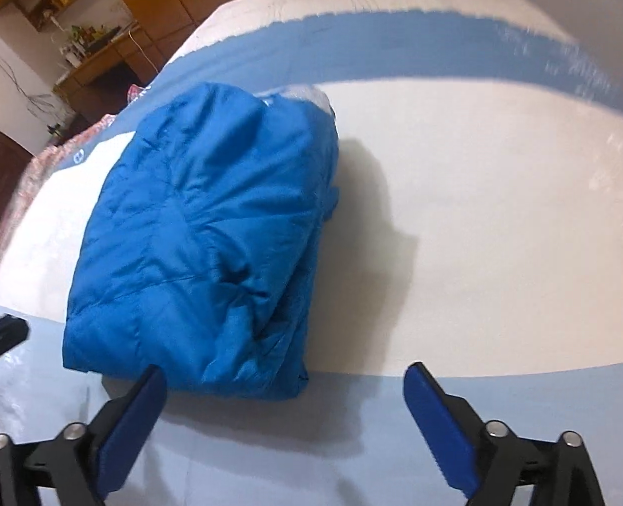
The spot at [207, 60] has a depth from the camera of 50.8 centimetres.
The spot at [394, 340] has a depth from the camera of 20.2 centimetres.
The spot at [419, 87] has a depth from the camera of 31.8 centimetres.
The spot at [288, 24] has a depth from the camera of 50.4 centimetres.
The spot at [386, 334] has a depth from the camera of 20.6 centimetres.
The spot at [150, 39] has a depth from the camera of 162.2 centimetres.
